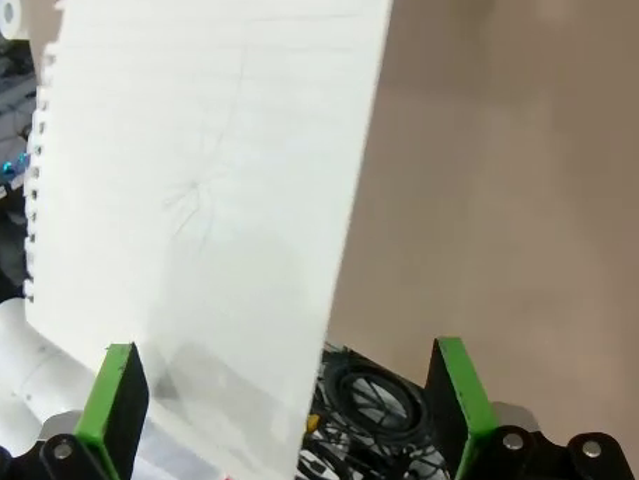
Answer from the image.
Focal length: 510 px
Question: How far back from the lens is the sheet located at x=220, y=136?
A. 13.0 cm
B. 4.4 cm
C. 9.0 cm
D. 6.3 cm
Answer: A

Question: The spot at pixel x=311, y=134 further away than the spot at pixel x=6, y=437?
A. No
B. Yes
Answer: A

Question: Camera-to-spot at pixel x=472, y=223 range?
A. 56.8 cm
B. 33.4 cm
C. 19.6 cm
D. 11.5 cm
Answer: B

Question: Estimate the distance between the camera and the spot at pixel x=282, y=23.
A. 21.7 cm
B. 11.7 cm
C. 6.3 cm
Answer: B

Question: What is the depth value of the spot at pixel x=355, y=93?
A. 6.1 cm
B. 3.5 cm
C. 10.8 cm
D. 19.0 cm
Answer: C

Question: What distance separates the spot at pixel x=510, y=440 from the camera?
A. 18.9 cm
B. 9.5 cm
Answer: B

